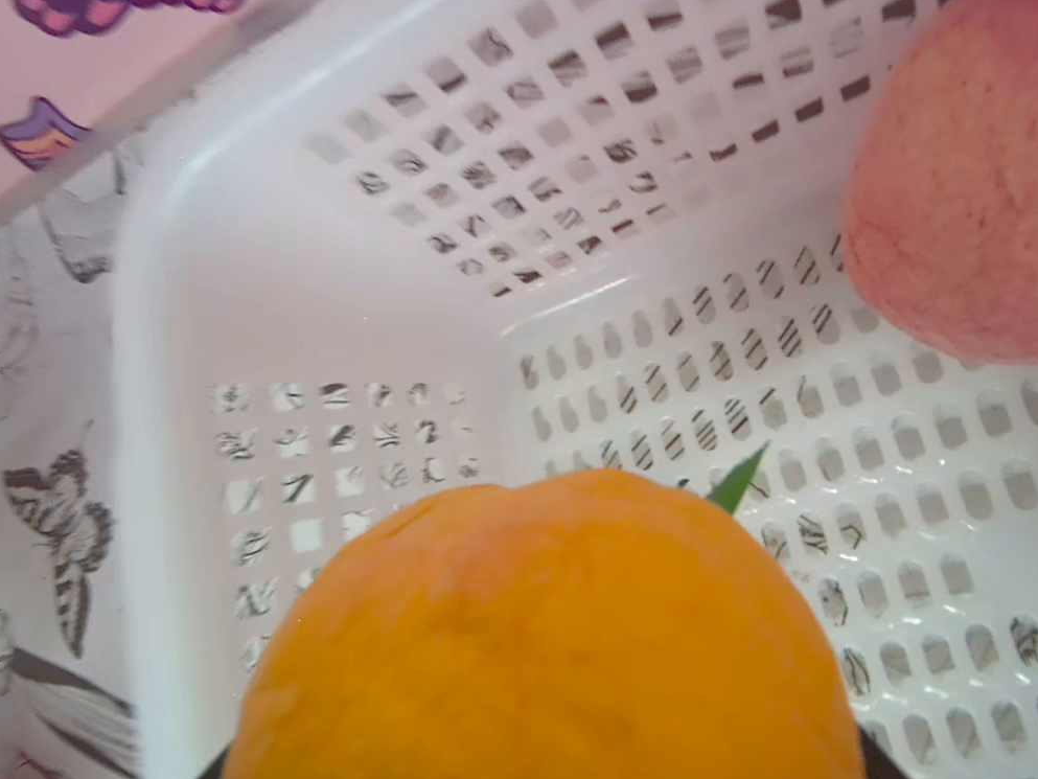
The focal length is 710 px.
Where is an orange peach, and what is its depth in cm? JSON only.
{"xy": [539, 670], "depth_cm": 6.5}
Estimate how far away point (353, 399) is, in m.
0.178
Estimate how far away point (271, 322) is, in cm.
16.5
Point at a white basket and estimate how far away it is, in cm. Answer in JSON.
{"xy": [153, 354], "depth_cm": 15.0}
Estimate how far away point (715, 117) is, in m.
0.167
